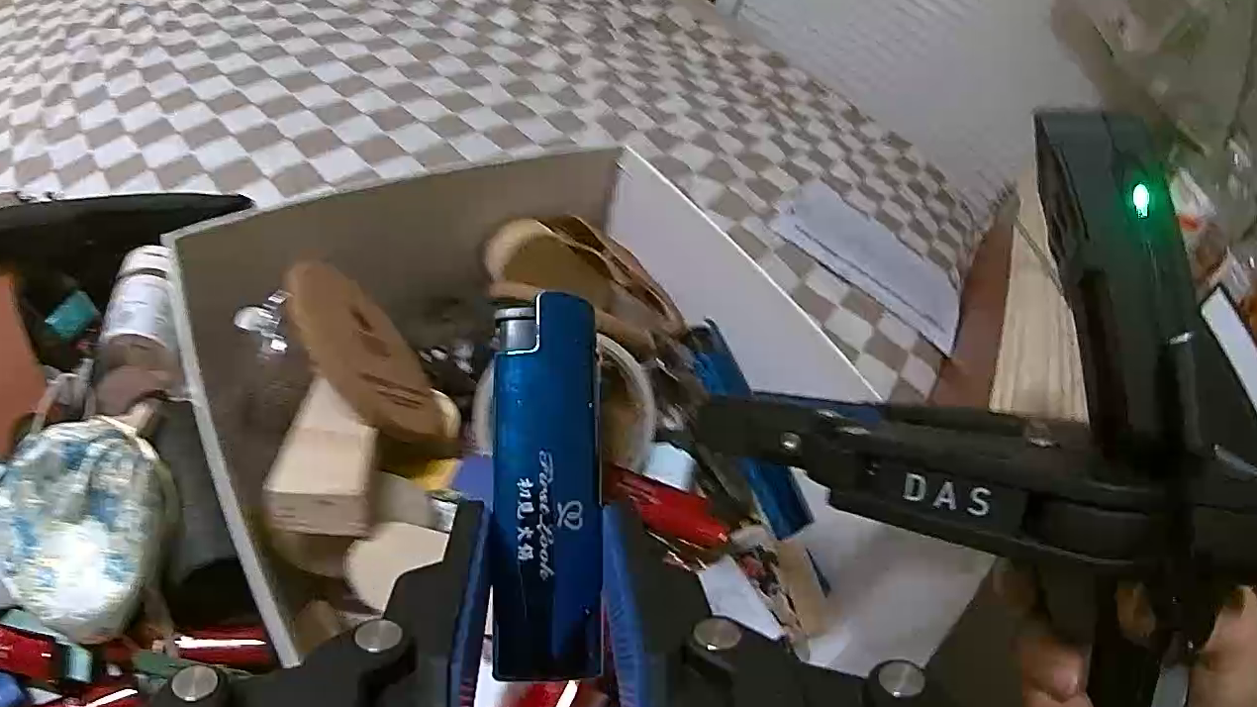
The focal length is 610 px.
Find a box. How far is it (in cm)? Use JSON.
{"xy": [407, 238], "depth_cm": 31.1}
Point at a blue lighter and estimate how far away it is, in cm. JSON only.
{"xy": [544, 537], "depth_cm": 11.4}
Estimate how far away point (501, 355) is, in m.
0.125
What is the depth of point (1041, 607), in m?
0.109
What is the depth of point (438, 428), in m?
0.284
